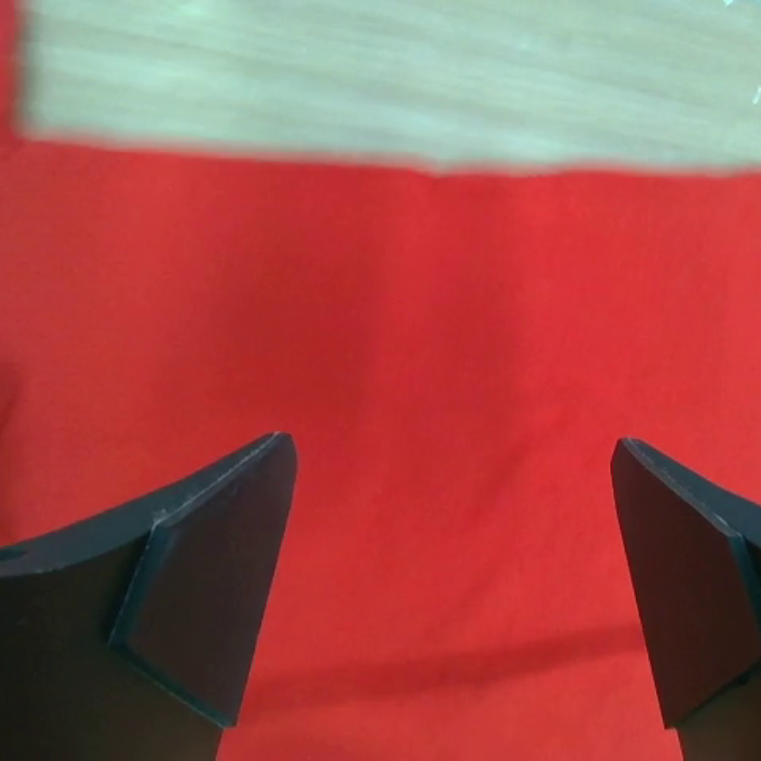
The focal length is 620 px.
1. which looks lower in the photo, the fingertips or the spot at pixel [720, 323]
the fingertips
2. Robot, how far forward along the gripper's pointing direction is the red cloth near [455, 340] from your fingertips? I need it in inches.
4.5 in
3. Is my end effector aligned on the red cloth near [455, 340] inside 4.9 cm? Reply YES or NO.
NO
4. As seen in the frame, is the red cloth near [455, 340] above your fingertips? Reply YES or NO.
YES
